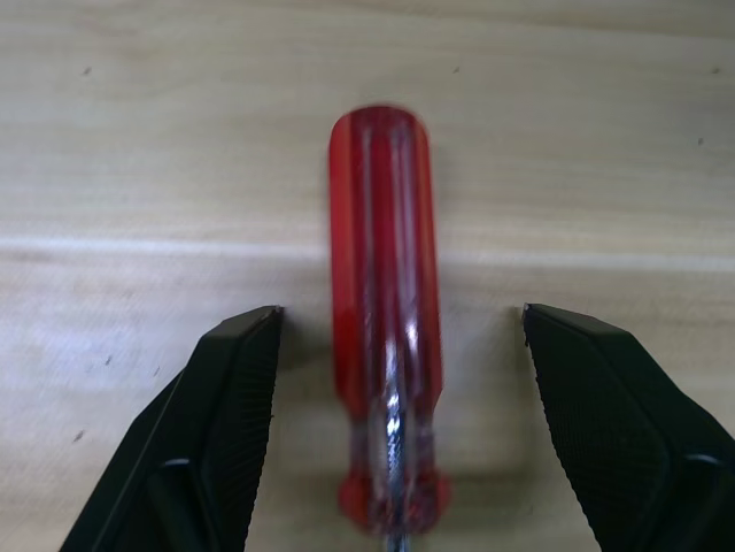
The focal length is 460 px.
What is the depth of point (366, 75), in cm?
11.4
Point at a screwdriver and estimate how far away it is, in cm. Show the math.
Location: (386, 345)
Endpoints: (332, 330), (438, 326)
Apparent span = sqrt((438 - 332)^2 + (330 - 326)^2) = 106 px
True span ≈ 2.2 cm
Distance = focal length * true span / apparent span = 460 * 2.2 / 106 = 9.5 cm
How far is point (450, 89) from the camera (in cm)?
11.4
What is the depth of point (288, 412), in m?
0.099
